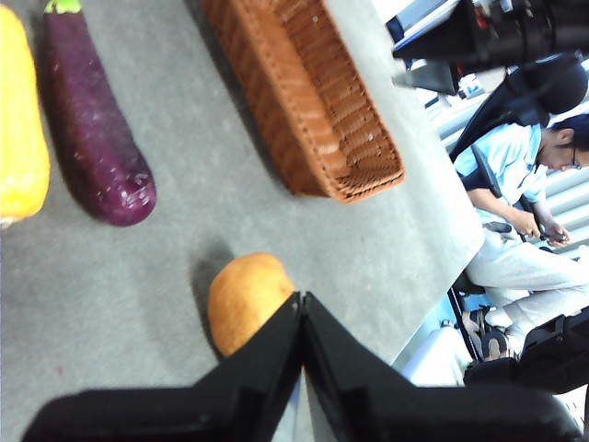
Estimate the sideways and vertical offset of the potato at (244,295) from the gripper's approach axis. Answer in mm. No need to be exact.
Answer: The gripper should go 35 millimeters left and 61 millimeters down.
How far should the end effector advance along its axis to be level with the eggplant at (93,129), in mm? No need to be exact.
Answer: Approximately 125 millimeters.
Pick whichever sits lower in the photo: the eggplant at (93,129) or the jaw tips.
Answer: In the photo, the jaw tips appear lower than the eggplant at (93,129).
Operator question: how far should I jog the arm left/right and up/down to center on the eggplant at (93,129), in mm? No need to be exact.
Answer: Just 117 millimeters left and 38 millimeters up.
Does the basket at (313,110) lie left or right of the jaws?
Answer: Hmm, right.
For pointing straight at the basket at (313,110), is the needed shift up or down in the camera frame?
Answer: Looks like up.
